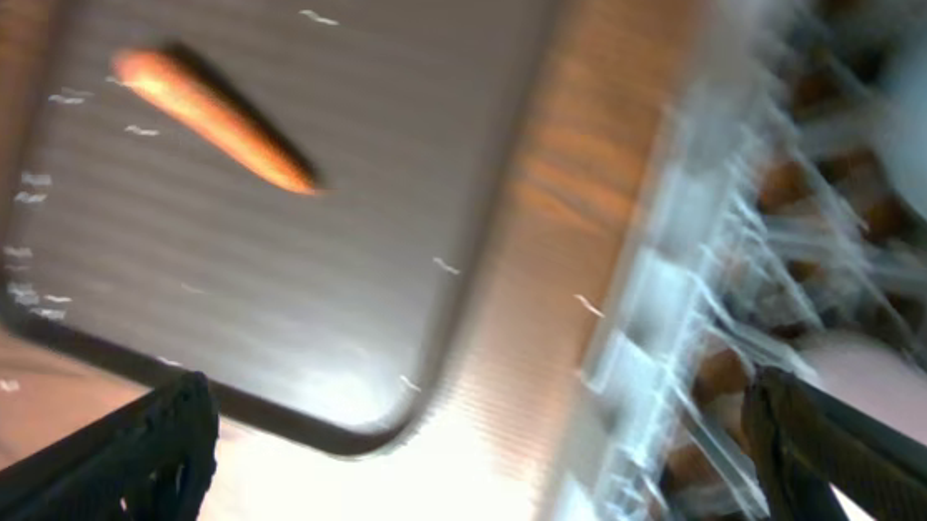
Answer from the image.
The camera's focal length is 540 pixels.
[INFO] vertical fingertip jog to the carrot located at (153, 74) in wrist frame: Up: 0.017 metres.
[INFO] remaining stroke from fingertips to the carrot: 0.253 metres.
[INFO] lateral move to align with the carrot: Left: 0.189 metres.
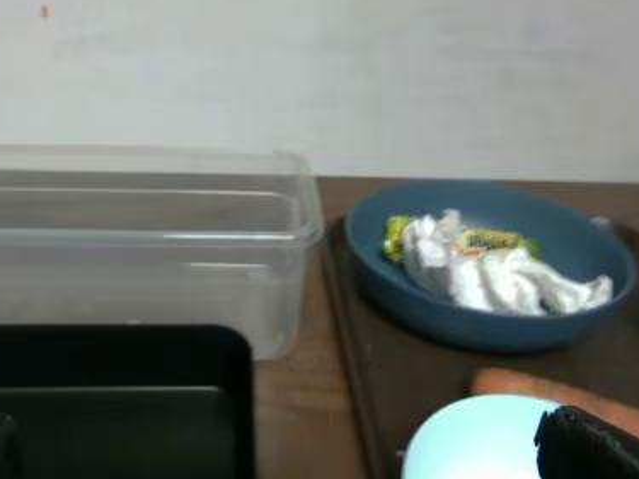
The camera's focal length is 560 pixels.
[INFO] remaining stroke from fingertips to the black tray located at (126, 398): 0.180 metres.
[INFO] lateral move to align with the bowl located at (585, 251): Right: 0.238 metres.
